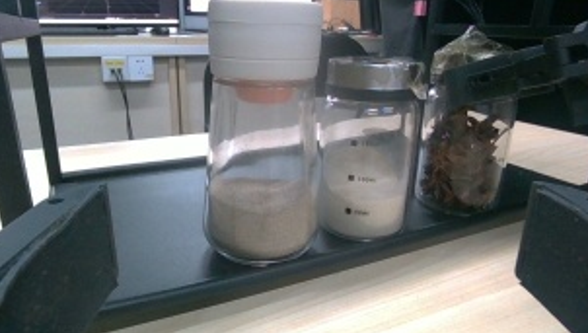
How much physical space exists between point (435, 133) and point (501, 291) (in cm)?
14.6

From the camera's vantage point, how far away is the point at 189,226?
1.096 ft

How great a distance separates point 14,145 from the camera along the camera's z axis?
0.591 ft

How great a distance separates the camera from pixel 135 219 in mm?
345

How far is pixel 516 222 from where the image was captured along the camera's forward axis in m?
0.379

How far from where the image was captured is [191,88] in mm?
1882

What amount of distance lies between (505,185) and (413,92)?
0.194 m

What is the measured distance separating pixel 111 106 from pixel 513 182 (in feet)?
5.477

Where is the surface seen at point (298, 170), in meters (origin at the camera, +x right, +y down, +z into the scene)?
(0.003, 0.003, 0.270)

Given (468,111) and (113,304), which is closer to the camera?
(113,304)

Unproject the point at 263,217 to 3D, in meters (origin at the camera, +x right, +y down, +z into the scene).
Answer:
(-0.019, 0.032, 0.264)

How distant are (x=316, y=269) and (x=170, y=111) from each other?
171.4 centimetres

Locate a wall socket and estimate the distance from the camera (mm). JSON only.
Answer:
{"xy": [127, 67], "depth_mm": 1743}

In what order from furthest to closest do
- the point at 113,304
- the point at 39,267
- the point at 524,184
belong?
the point at 524,184 → the point at 113,304 → the point at 39,267

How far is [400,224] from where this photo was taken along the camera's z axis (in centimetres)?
33.1

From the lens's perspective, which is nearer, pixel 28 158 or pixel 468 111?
pixel 468 111

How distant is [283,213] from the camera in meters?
0.268

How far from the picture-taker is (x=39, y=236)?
6.6 cm
